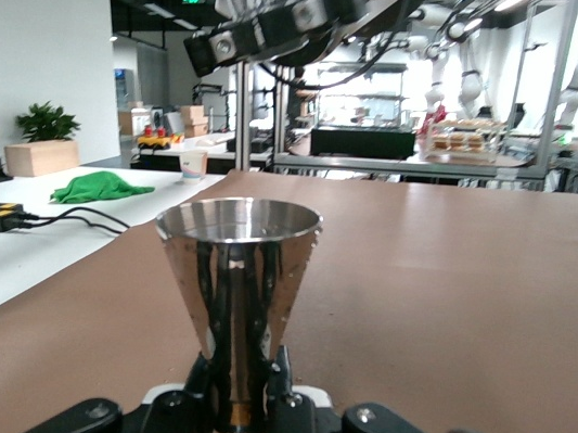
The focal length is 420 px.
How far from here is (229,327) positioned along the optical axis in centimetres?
10.8

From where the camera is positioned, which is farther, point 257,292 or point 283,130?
point 283,130

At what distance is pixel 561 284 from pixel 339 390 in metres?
0.42

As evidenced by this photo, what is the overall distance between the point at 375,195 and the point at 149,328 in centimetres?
82.9

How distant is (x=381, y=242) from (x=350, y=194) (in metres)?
0.40

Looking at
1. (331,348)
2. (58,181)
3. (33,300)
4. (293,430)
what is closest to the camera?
(293,430)

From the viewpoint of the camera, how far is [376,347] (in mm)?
415

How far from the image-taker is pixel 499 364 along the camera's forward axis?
39.7cm

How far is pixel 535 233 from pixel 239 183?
0.75m

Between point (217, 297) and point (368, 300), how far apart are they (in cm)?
43.8

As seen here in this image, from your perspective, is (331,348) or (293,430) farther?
(331,348)

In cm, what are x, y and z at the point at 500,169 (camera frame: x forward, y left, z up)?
(187.5, -92.2, 20.3)

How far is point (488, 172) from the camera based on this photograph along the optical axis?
187.8 centimetres

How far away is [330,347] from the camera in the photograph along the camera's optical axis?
0.41 meters

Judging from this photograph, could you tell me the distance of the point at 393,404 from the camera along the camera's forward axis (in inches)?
13.22

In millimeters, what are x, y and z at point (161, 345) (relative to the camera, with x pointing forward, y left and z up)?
(398, 124, -125)

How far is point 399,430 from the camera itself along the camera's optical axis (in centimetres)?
10.5

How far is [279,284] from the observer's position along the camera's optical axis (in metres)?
0.11

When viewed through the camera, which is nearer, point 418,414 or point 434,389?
point 418,414

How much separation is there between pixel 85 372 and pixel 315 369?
20.1cm

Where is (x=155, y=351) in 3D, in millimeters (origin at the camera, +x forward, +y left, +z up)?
(387, 126, -127)

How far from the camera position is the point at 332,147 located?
2.07 m

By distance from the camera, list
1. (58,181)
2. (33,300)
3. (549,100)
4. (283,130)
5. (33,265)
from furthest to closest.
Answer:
1. (283,130)
2. (549,100)
3. (58,181)
4. (33,265)
5. (33,300)
